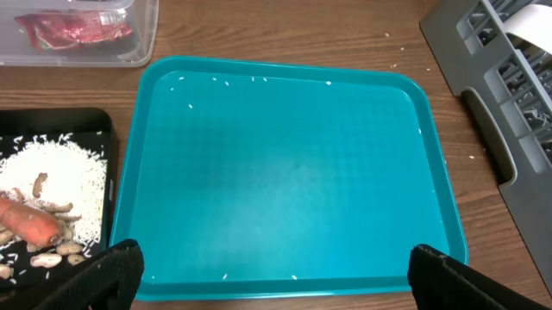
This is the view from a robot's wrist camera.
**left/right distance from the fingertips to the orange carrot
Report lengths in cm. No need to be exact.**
Left: 23 centimetres

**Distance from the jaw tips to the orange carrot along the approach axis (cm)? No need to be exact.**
14 centimetres

